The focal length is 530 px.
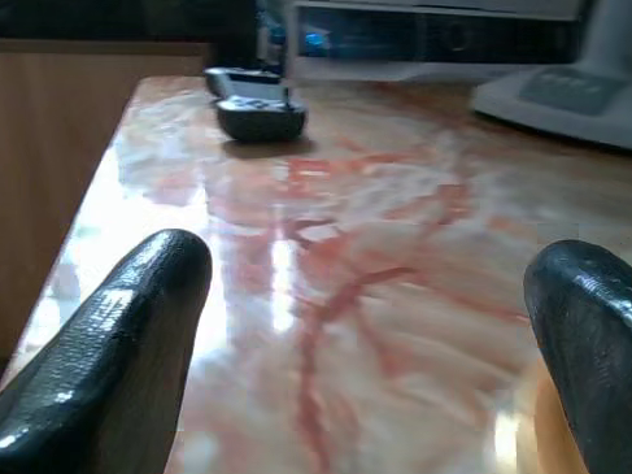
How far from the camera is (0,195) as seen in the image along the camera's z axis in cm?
95.0

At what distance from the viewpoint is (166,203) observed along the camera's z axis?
1.278 ft

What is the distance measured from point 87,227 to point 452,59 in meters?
0.724

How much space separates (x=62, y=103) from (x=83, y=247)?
26.86 inches

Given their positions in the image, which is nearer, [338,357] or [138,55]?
[338,357]

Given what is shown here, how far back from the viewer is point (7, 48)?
2.820 feet

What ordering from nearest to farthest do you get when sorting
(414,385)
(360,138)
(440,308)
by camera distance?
1. (414,385)
2. (440,308)
3. (360,138)

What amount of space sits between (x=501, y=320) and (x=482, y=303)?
1.6 cm

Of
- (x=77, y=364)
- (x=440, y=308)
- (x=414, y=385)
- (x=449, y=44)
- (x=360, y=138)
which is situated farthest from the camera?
(x=449, y=44)

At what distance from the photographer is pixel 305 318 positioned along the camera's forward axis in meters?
0.278

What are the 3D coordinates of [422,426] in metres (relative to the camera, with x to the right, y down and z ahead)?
(0.045, 0.080, 0.218)

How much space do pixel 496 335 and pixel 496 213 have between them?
0.509 feet

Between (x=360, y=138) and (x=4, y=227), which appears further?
(x=4, y=227)

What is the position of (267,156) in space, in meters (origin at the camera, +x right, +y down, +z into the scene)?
(-0.043, -0.073, 0.484)

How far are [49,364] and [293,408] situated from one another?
172 mm

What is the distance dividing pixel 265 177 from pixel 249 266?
14.0 centimetres

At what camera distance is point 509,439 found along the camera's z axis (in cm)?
21.4

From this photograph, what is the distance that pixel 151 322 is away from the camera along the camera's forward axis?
2.94 inches

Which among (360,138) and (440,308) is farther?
(360,138)

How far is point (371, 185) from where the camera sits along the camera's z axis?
0.439 m

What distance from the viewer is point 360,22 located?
854 mm

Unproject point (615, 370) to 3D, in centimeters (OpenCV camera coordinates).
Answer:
(4.2, 1.9, 7.2)

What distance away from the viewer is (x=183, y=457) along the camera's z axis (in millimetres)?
200
